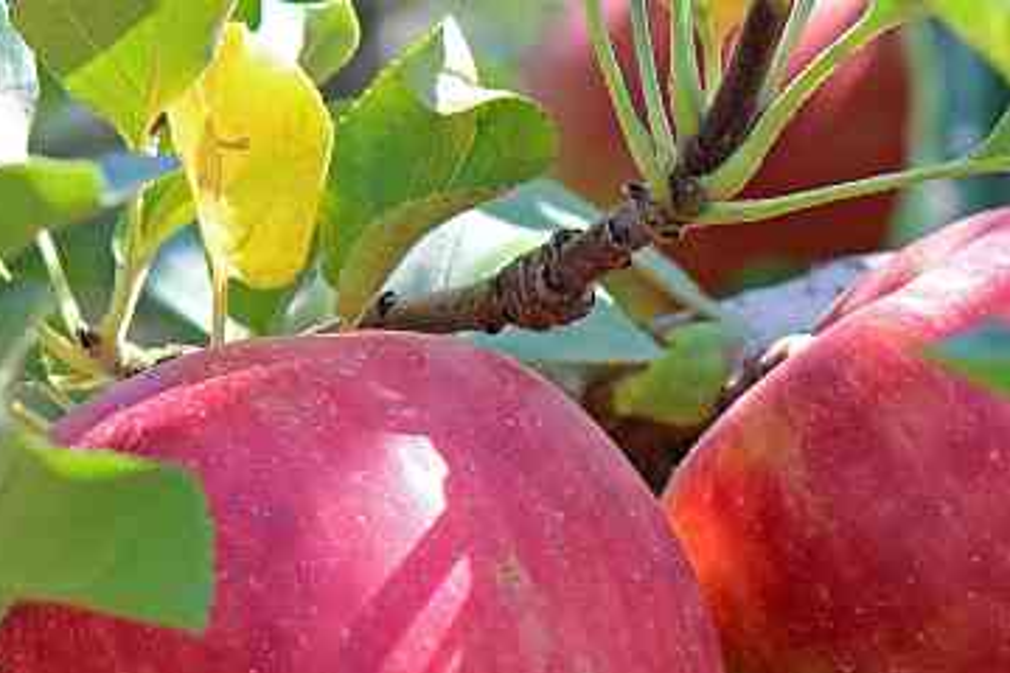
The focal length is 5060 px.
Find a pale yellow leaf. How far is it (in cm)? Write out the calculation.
Location: (253, 158)
Opposite edges: (239, 23), (267, 284)
Apparent span = √((267 - 239)² + (284 - 23)²) = 262 px
Real span ≈ 2.9 cm
Depth = focal length · real span / apparent span = 5060 · 2.9 / 262 = 56.0 cm
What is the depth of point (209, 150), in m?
0.556
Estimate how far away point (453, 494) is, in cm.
53.0
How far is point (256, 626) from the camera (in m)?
0.517
